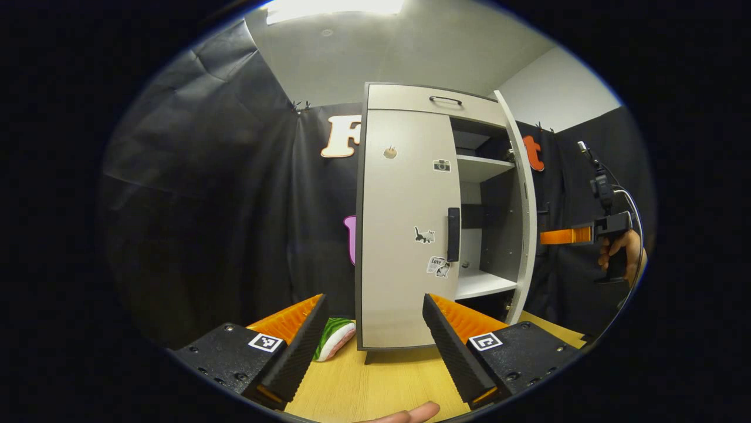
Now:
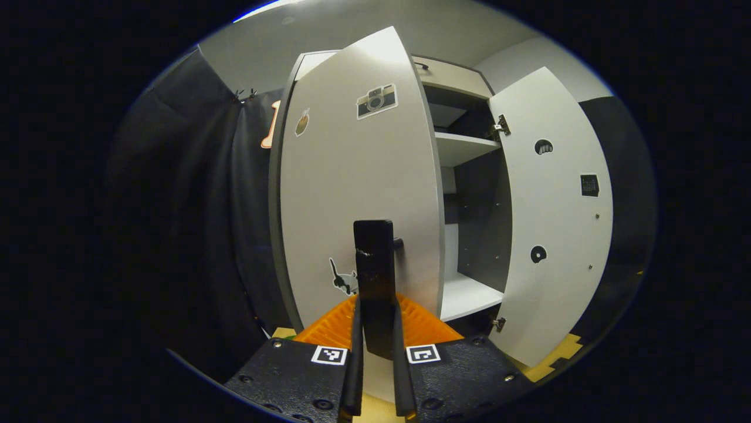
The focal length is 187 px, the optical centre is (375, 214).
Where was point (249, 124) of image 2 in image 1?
[307, 133]
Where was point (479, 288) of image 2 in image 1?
[494, 280]
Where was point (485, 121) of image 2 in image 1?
[503, 146]
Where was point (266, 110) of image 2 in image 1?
[322, 123]
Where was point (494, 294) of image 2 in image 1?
[507, 283]
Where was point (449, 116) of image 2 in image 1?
[478, 140]
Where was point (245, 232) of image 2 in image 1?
[300, 226]
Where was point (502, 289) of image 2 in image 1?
[514, 279]
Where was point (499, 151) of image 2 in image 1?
[513, 169]
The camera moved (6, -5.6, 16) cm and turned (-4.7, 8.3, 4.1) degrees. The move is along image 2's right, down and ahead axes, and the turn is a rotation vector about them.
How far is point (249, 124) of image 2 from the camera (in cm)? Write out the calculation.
In image 1: (307, 133)
Lens distortion: too large to triangulate
Depth by eye ≈ 66.0 cm
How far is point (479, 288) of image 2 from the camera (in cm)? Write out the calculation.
In image 1: (494, 280)
Lens distortion: too large to triangulate
Depth by eye ≈ 45.5 cm
